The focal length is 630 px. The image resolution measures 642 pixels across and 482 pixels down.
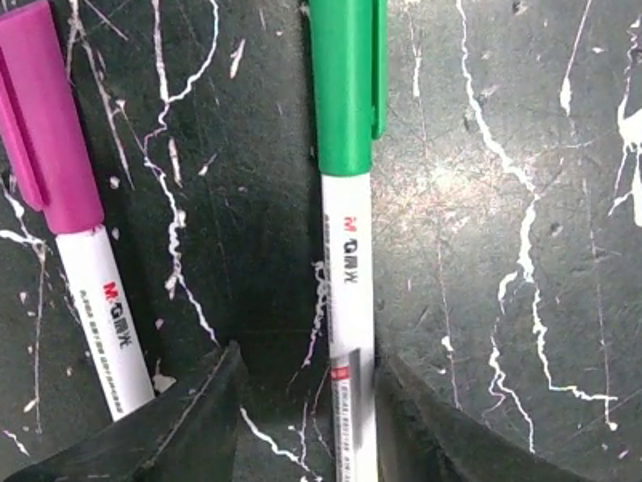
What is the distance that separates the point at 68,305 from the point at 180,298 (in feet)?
0.081

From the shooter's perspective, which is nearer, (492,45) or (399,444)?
(399,444)

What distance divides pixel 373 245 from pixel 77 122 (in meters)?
0.067

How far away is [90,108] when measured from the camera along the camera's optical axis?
125 mm

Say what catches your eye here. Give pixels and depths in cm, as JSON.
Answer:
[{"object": "green-capped pen", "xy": [346, 215], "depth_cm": 13.0}, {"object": "magenta-capped pen", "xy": [60, 199], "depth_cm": 11.9}]

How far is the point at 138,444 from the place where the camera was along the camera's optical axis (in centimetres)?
8.6

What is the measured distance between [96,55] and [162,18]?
0.014 m

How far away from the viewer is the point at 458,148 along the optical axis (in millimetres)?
138

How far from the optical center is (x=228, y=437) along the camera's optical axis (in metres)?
0.126

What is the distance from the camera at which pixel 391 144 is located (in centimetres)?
13.6

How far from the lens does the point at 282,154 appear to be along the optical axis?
133 mm

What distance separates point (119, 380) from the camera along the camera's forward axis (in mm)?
134

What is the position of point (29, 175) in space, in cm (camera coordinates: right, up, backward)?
(-5.4, 1.2, -11.5)

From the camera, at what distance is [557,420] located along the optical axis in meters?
0.168

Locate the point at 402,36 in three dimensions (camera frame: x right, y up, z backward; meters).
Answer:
(0.016, 0.041, -0.129)

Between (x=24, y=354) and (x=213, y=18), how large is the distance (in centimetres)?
8.5

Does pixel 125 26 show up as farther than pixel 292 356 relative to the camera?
No
